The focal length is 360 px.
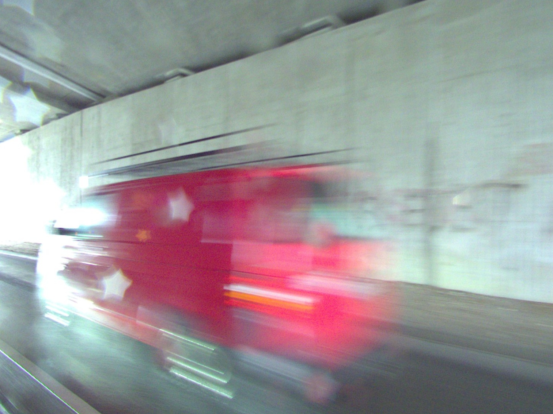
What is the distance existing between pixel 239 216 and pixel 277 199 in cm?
34

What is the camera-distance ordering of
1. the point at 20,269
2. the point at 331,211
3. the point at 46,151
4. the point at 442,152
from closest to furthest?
the point at 331,211
the point at 442,152
the point at 20,269
the point at 46,151

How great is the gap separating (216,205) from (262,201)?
0.49m

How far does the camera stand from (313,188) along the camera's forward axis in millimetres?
2395

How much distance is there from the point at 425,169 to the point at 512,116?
147 centimetres

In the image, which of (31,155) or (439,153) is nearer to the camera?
(439,153)

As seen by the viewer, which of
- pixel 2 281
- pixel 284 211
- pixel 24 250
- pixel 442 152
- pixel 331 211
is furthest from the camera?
pixel 24 250

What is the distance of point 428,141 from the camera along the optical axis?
6702 millimetres

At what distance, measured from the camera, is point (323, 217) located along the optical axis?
2287mm

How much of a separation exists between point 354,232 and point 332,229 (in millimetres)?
151

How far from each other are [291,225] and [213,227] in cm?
77

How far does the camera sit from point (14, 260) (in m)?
12.6

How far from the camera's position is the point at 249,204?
2681 millimetres

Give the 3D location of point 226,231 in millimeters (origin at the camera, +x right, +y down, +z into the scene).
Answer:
(-381, 185, 2778)

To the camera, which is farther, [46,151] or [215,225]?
[46,151]

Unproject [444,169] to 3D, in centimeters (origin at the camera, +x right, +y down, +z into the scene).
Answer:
(294, -64, 653)

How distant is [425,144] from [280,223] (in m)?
5.14

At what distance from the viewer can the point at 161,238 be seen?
3.26m

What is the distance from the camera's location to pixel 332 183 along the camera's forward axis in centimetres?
230

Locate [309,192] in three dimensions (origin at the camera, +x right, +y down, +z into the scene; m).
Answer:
(0.22, -0.09, 2.40)

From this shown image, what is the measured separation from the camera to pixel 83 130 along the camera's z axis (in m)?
15.7

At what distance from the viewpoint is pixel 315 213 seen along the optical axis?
7.60 ft

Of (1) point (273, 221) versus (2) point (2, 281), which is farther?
(2) point (2, 281)
